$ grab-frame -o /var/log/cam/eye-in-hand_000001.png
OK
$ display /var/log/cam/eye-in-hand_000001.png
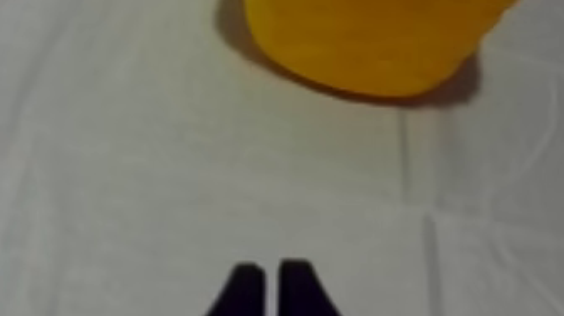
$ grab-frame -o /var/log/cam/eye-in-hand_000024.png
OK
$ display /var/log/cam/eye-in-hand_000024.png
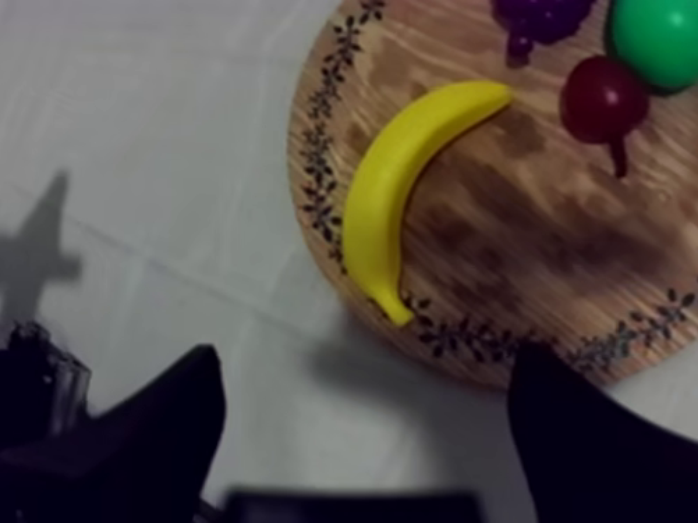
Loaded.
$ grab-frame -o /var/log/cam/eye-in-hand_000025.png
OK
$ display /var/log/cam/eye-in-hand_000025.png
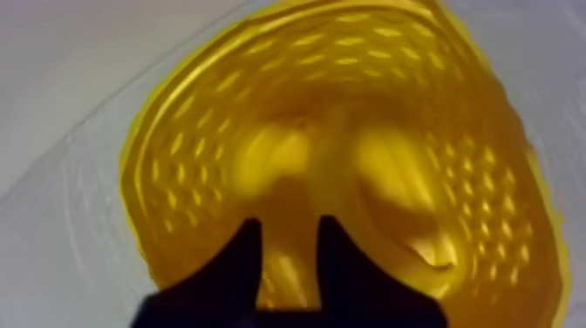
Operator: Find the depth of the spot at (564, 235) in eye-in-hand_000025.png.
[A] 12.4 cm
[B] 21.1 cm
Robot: [B] 21.1 cm
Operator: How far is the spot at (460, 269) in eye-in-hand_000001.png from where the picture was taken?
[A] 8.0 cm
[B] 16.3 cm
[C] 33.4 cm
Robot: [C] 33.4 cm
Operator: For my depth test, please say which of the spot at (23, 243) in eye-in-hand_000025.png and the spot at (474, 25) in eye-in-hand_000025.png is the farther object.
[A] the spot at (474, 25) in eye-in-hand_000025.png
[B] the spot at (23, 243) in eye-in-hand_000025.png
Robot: [B] the spot at (23, 243) in eye-in-hand_000025.png
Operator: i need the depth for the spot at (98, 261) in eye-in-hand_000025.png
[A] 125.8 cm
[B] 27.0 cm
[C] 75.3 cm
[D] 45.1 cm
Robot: [B] 27.0 cm
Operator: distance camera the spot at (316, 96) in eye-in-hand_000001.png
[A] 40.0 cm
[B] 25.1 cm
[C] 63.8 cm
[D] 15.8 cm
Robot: [A] 40.0 cm
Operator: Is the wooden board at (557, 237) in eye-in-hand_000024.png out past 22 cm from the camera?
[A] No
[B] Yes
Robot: [B] Yes
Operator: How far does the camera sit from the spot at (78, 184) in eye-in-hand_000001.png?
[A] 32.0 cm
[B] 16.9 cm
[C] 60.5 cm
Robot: [A] 32.0 cm
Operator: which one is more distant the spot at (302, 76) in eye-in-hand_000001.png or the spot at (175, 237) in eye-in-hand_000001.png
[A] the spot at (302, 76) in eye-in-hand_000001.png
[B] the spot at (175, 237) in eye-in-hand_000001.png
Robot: [A] the spot at (302, 76) in eye-in-hand_000001.png
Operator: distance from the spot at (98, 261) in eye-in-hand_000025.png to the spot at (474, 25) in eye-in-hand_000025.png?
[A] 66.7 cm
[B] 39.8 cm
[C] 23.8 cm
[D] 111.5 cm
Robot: [B] 39.8 cm
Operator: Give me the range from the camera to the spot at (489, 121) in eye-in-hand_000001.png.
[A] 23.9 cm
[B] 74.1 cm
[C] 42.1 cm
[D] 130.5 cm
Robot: [C] 42.1 cm
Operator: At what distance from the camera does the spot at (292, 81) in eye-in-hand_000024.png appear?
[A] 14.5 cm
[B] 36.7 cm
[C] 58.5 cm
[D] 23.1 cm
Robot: [B] 36.7 cm
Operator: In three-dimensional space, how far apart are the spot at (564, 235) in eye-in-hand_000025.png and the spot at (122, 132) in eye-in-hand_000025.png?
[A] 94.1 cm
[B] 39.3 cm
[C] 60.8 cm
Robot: [B] 39.3 cm
